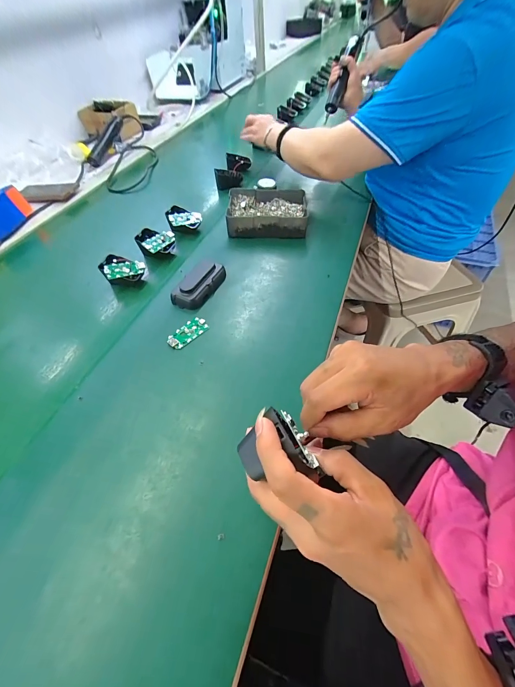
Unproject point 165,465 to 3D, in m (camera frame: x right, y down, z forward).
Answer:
(-0.102, 0.135, 0.321)

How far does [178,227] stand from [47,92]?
0.791 metres

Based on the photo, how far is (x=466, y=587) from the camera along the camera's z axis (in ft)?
1.020

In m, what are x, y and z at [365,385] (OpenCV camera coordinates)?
(0.078, 0.030, 0.210)

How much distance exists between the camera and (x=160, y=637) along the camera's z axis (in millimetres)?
242

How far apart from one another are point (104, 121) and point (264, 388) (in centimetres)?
109.4

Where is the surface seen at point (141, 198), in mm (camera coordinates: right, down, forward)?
(-335, -416, 835)

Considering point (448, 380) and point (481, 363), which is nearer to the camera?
point (448, 380)

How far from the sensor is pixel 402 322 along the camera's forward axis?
82.4 cm

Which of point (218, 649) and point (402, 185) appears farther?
point (402, 185)

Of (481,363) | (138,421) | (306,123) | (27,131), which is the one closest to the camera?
(481,363)

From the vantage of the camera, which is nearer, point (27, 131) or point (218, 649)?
point (218, 649)

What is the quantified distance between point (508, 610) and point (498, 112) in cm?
70.2

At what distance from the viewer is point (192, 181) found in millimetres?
1230

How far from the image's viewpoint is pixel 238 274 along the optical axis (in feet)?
1.719

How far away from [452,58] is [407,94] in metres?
0.096

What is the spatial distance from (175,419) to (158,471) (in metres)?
0.061

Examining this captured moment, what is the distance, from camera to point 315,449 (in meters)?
0.231

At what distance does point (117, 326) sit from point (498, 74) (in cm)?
76.7

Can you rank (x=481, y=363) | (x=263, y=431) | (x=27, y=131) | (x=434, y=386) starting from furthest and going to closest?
1. (x=27, y=131)
2. (x=481, y=363)
3. (x=434, y=386)
4. (x=263, y=431)

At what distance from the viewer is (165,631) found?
0.800 feet

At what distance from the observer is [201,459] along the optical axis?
0.323 meters

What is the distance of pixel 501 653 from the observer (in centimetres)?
20.2
